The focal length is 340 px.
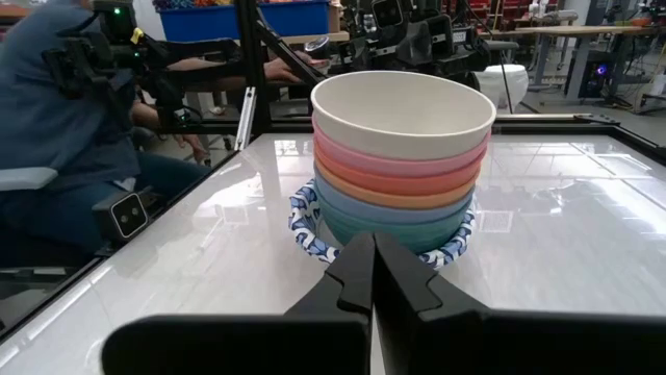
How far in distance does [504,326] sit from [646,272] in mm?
415

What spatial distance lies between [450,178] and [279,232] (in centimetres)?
21.7

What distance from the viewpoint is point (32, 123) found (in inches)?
21.85

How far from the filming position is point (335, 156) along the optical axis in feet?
0.884

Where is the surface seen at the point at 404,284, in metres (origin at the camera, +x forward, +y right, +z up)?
(0.070, 0.014, -0.020)

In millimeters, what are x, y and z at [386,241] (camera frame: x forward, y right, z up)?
(97, 15, -15)

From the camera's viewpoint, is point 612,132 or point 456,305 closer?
point 456,305

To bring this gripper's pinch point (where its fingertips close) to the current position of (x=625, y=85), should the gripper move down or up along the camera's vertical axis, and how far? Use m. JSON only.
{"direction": "up", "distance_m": 1.165}

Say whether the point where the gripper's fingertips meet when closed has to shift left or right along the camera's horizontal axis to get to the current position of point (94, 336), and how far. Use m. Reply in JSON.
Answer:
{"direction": "left", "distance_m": 0.194}

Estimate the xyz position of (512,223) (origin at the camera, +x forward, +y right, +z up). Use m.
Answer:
(0.419, 0.220, -0.044)

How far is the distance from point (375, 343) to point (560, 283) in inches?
7.62

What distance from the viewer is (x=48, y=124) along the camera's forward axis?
563 mm

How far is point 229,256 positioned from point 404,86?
256 mm

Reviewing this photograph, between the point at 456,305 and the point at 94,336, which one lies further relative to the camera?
the point at 94,336

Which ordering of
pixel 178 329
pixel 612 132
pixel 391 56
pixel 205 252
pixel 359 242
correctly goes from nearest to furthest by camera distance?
pixel 178 329
pixel 359 242
pixel 205 252
pixel 391 56
pixel 612 132

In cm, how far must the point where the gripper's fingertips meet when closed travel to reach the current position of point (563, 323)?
7.5

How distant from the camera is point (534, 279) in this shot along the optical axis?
0.319 metres

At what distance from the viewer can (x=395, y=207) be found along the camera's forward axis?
267mm

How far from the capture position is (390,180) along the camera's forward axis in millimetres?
255

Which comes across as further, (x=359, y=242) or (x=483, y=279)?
(x=483, y=279)

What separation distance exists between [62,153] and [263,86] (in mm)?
407

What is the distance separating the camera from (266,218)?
43.2cm

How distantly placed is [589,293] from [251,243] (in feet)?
1.087

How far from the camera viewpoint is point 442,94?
342 mm

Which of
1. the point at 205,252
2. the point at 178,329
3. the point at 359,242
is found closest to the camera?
the point at 178,329

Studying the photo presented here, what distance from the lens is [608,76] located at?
12.254 feet

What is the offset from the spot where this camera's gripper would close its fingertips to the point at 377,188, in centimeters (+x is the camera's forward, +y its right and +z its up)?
(15.3, 2.2, 1.9)
